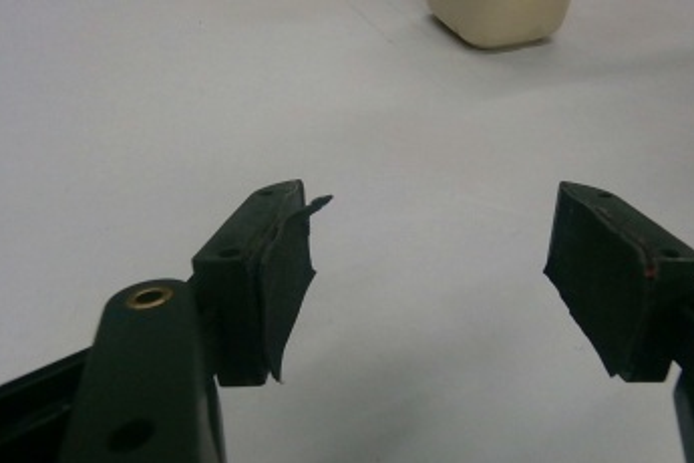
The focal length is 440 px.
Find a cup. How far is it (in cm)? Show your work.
Location: (499, 23)
Edges: (443, 25), (560, 25)
Span in pixels = 560 − 443 = 117 px
Actual span ≈ 7.9 cm
Depth = focal length × actual span / span in pixels = 440 × 7.9 / 117 = 29.7 cm
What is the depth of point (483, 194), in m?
0.195
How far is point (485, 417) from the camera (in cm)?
13.0
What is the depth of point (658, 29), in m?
0.336
